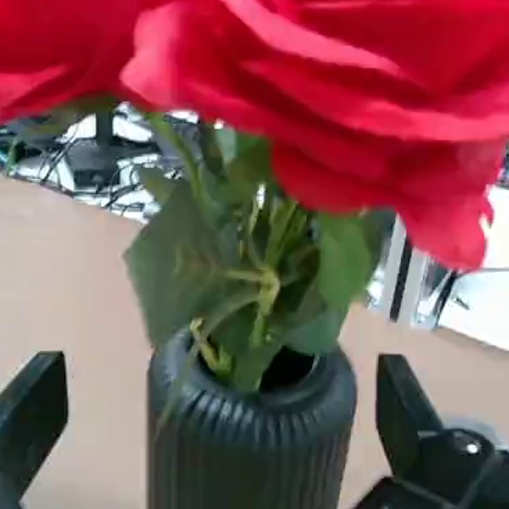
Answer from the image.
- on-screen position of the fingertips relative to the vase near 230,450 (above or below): above
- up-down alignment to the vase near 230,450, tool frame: 4.4 cm down
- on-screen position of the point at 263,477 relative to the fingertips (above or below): below
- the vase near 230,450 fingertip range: 5.0 cm
